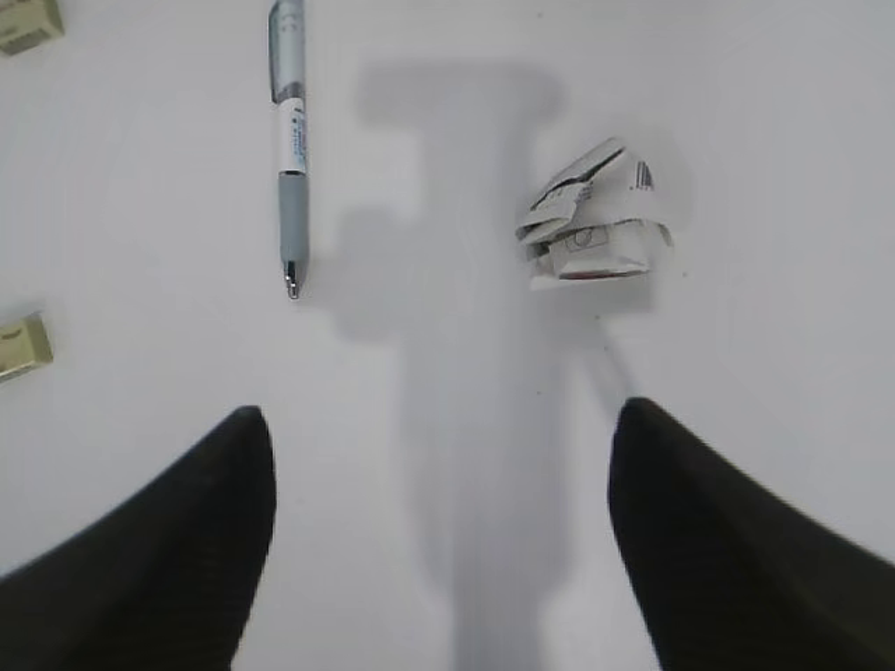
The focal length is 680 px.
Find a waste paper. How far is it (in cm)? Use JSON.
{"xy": [595, 224], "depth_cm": 27.3}
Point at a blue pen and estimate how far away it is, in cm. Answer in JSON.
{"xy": [288, 139], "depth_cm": 29.1}
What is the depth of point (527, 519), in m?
0.28
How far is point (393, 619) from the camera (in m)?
0.28
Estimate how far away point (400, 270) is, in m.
0.29
